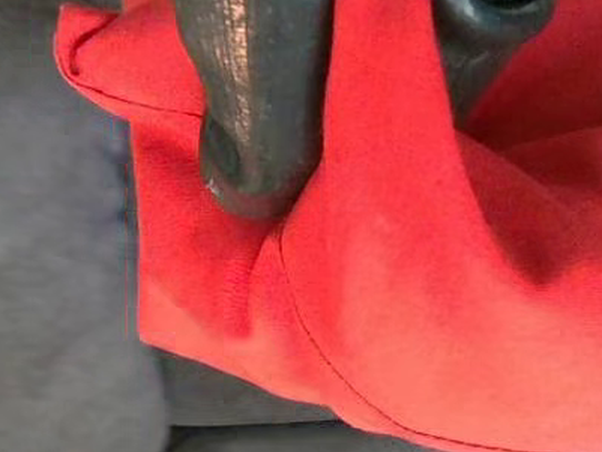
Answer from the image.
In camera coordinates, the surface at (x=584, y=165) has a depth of 8 cm.
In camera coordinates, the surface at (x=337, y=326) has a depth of 7 cm.
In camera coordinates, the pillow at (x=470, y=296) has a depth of 6 cm.
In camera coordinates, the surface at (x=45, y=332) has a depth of 39 cm.
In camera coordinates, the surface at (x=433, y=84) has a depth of 6 cm.
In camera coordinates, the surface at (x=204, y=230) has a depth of 10 cm.
